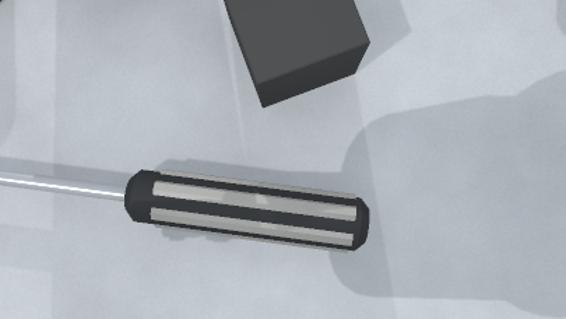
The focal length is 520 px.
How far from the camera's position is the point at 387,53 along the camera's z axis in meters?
0.187

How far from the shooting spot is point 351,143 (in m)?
0.184

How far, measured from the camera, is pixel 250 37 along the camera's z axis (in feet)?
0.498

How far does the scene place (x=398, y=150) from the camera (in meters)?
0.183

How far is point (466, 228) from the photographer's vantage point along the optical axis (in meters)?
0.180

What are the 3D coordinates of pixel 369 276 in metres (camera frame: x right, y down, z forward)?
(0.030, 0.041, 0.179)

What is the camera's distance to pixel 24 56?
0.188 meters

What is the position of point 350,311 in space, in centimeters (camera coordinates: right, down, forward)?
(2.3, 5.3, 17.8)

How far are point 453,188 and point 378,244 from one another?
3.3 centimetres

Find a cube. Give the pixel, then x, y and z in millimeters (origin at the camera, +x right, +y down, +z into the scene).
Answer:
(294, 20), at (3, -40, 152)

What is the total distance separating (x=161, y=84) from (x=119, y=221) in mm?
51

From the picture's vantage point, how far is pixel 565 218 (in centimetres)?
18.0

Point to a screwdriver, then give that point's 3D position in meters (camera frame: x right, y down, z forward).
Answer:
(200, 203), at (-0.026, 0.014, 0.163)

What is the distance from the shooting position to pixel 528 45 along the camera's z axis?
0.187 metres
